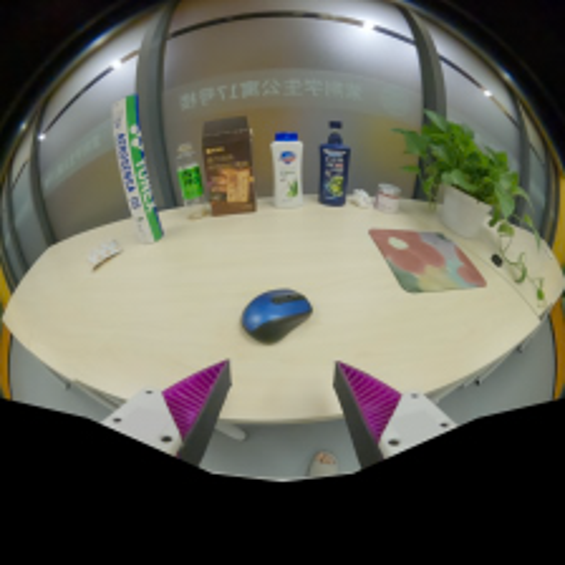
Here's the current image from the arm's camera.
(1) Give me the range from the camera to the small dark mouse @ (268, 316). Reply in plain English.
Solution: Around 10.0 inches.
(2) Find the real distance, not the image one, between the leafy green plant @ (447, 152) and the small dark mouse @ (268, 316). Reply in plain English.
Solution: My estimate is 21.7 inches.
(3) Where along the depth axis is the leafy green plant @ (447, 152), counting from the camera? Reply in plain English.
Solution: Roughly 13.4 inches from the viewpoint.
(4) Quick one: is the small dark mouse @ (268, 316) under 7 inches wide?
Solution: Yep
